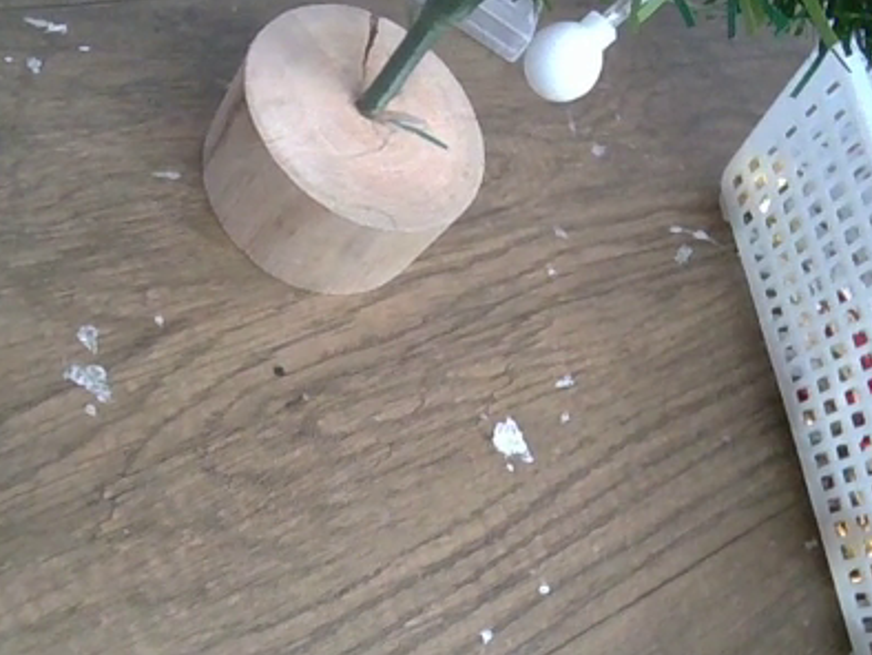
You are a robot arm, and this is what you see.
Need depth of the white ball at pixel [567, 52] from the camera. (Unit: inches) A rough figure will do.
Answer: Roughly 7 inches.
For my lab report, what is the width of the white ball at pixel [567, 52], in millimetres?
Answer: Roughly 19 millimetres.
